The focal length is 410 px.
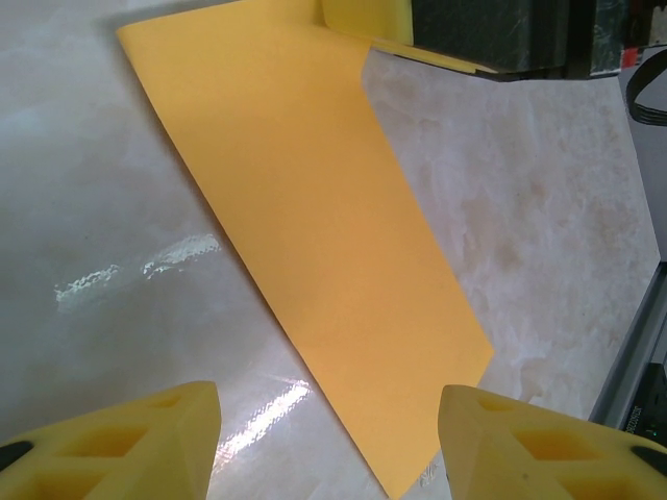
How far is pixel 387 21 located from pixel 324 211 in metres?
0.068

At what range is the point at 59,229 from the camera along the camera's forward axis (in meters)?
0.103

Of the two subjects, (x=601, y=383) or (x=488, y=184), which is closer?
(x=488, y=184)

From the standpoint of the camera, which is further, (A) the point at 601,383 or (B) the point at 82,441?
(A) the point at 601,383

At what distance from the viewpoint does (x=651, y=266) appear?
451 millimetres

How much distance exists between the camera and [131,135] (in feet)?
0.383

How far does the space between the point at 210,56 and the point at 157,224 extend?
0.059 m

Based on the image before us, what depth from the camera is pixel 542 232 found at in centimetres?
28.1

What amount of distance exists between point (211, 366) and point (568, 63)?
13.8 centimetres

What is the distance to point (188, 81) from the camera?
0.128 meters

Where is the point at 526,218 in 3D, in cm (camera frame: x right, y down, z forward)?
(13.1, -2.3, 26.8)

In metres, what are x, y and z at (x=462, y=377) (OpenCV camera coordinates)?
(0.065, 0.060, 0.197)

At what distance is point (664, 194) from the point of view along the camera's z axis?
52.6cm

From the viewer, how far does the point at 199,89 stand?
0.426ft

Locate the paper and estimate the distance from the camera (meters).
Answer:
[313, 208], 0.154 meters

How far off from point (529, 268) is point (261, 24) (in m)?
0.215

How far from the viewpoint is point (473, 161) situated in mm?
233

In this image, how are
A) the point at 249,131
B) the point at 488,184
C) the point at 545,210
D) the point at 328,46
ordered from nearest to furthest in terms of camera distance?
the point at 249,131, the point at 328,46, the point at 488,184, the point at 545,210
